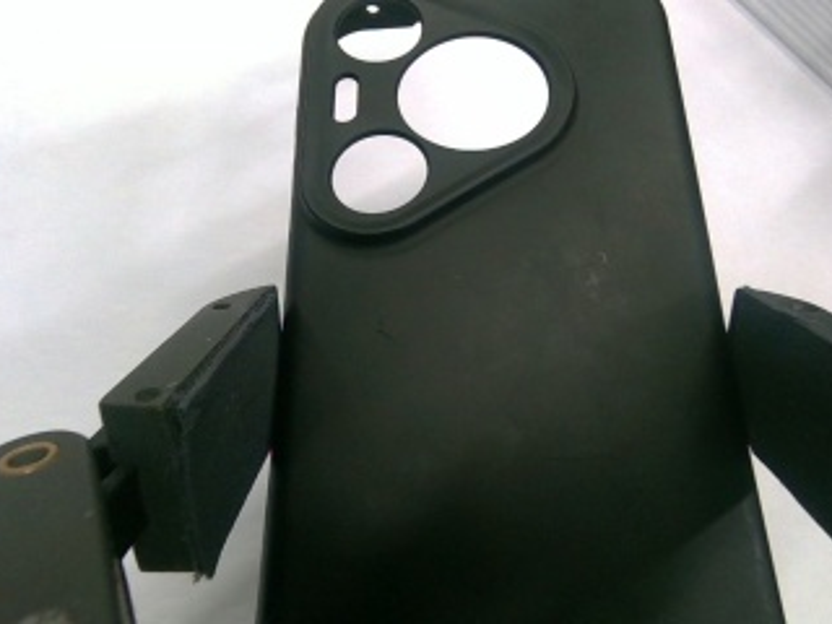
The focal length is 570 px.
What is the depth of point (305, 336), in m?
0.10
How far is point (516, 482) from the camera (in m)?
0.09
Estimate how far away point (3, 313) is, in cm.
14.6
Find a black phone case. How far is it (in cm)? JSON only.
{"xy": [516, 484], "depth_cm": 8.6}
